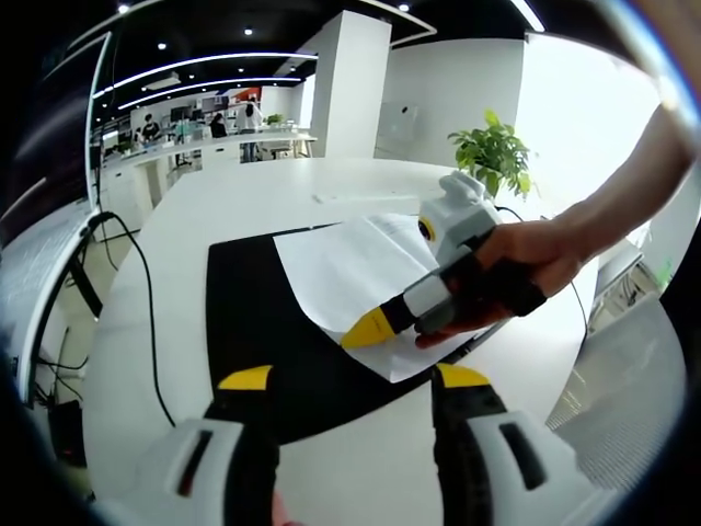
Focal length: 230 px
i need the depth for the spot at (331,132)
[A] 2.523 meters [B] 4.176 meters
A

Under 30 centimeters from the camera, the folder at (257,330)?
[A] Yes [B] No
A

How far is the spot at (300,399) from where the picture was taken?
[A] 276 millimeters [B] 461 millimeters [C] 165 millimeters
C

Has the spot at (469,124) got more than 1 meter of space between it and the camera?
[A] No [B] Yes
B

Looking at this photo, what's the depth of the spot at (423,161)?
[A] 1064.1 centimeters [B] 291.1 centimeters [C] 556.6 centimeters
B

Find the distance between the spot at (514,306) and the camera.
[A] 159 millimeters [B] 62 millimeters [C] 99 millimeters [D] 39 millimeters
A

